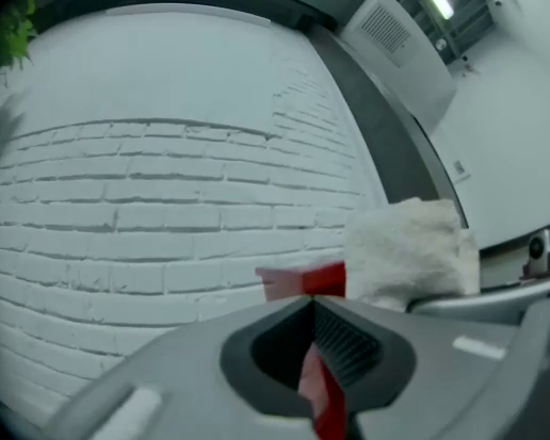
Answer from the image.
[INFO] distance camera to pixel (243, 237) (inches): 14.9
[INFO] depth to pixel (418, 180) (inches): 17.1
[INFO] depth at pixel (180, 297) (inches): 11.7
[INFO] distance from camera to pixel (329, 329) (inches): 3.2
[INFO] sensor-to-pixel (184, 130) distance (inches): 15.8
